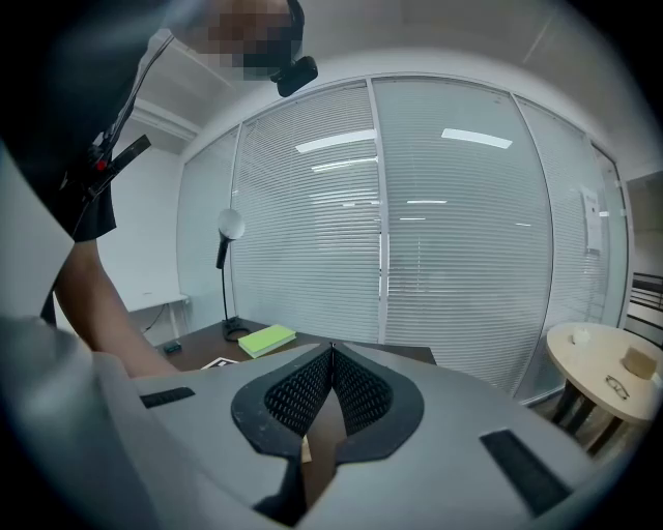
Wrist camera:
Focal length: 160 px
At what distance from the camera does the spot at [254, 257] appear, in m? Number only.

0.963

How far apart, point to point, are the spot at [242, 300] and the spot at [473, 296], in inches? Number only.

55.6

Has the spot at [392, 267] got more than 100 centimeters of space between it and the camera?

No

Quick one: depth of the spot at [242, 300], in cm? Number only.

103.1

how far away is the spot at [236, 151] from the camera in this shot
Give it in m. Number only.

0.957

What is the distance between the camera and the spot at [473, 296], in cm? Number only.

61.1

